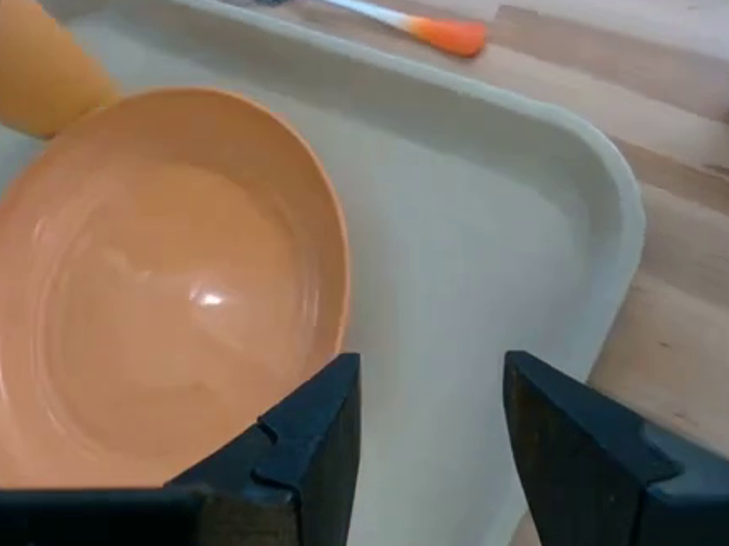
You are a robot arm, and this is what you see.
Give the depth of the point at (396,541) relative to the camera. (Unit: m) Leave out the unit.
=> 0.261
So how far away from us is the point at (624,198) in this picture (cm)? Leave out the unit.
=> 24.9
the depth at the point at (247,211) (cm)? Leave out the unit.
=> 32.6
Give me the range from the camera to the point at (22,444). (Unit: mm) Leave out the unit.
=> 310
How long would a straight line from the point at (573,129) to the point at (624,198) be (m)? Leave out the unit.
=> 0.043
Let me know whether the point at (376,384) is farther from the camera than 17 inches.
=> No
